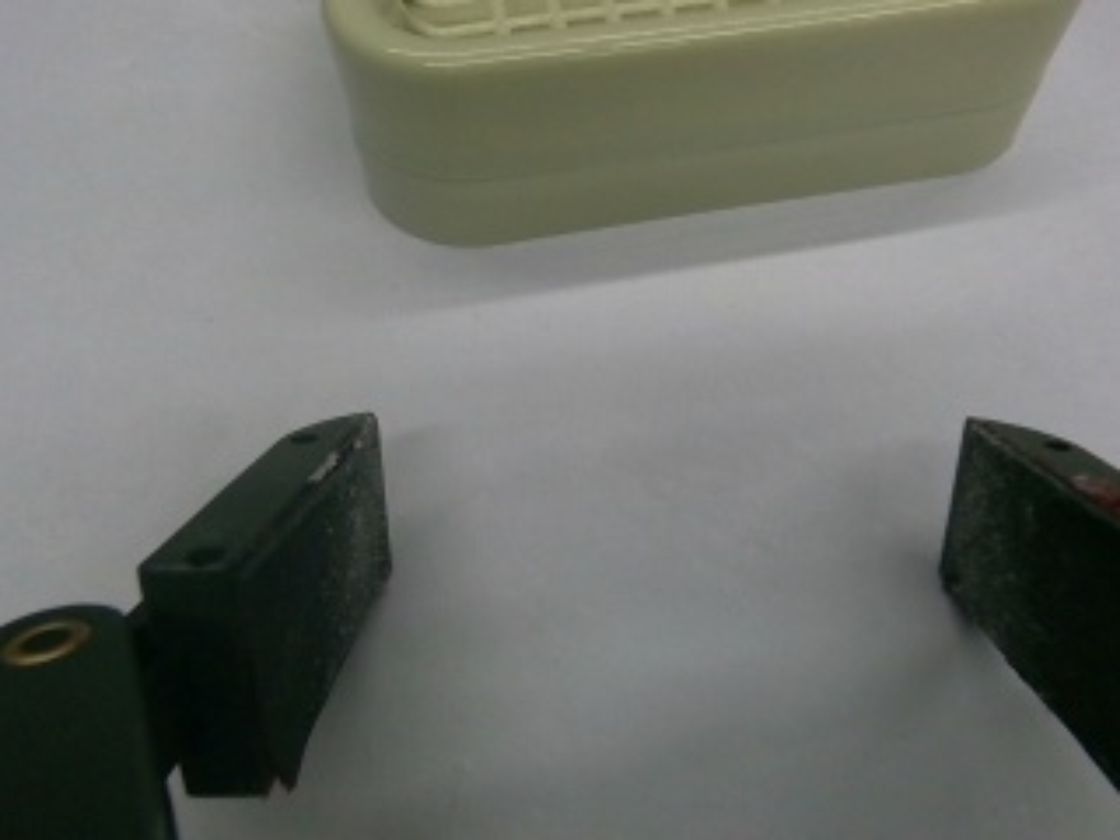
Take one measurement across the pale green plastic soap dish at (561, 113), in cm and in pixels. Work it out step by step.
Real span ≈ 11.2 cm
Edge pixels: (355, 122), (1020, 122)
Span in the image = 1020 - 355 = 665 px
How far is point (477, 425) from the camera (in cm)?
11.2
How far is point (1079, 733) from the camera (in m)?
0.070
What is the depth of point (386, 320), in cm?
12.0
